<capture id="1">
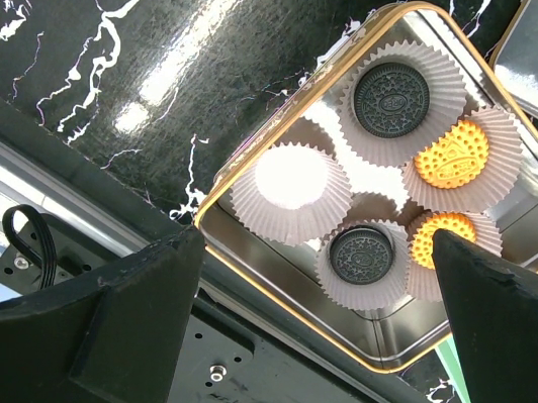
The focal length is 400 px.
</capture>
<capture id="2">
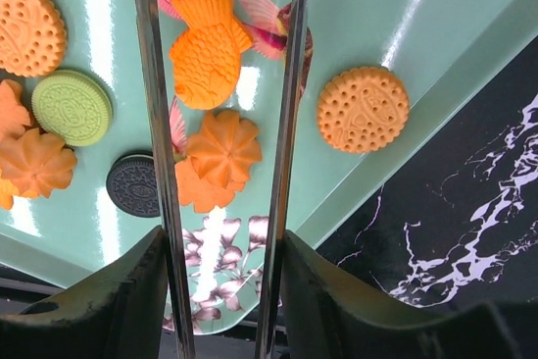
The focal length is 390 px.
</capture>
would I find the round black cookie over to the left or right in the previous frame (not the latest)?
right
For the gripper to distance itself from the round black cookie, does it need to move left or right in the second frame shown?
right
